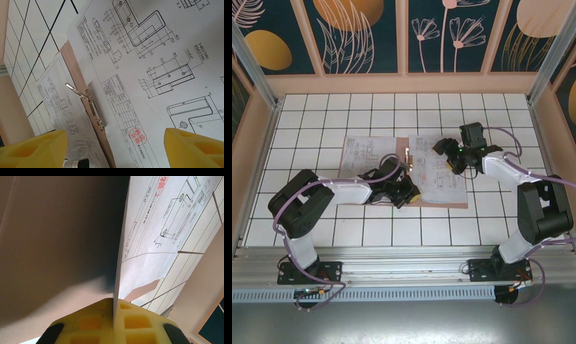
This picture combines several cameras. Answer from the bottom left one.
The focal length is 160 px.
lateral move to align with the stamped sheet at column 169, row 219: right: 5.8 cm
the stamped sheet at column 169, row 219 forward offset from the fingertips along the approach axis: 8.4 cm
